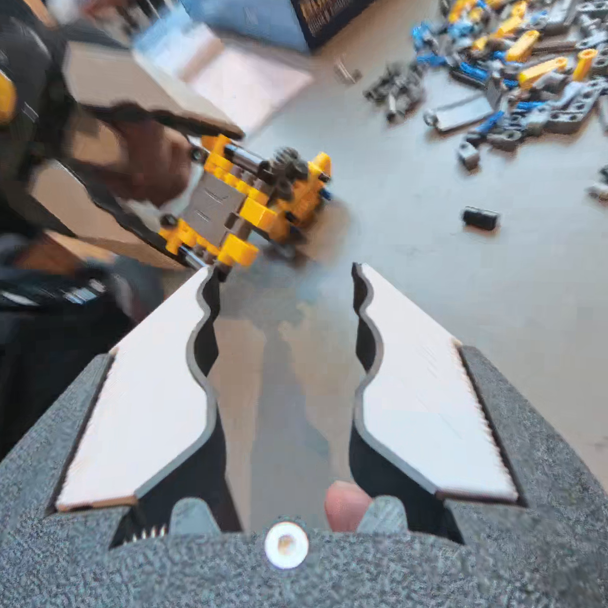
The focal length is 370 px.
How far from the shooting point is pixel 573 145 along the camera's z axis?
0.655ft

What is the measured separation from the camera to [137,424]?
7.2cm

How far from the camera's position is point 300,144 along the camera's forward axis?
0.30 m

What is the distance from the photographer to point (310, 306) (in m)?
0.21

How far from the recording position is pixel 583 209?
0.589 feet

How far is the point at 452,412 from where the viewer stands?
0.256ft

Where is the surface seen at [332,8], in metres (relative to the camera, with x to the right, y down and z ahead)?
(0.025, -0.270, 0.345)

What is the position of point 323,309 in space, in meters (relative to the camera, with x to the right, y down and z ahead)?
(0.010, 0.003, 0.209)

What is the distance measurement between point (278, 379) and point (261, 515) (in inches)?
2.49

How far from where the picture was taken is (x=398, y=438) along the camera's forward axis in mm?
72

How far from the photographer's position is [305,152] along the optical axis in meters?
0.29

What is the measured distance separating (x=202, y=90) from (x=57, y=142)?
27.8 centimetres

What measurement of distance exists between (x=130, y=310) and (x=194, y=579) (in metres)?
0.29

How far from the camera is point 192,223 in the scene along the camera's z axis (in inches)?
6.22

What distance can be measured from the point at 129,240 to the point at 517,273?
182 mm

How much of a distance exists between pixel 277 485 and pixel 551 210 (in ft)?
0.60

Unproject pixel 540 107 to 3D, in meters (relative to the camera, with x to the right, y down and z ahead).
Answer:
(0.128, -0.107, 0.210)
